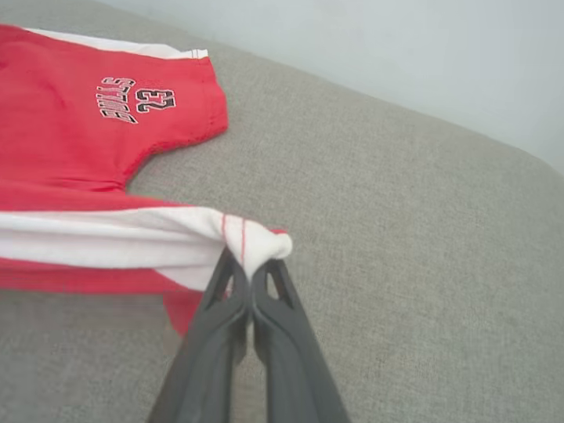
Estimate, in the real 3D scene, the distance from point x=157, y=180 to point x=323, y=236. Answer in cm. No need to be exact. 13 cm
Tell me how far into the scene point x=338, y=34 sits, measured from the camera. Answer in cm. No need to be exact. 54 cm
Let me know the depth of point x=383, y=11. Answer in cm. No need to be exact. 51 cm
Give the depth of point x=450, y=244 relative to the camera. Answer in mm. 316 mm
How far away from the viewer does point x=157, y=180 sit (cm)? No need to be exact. 27 cm
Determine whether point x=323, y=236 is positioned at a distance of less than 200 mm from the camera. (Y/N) N
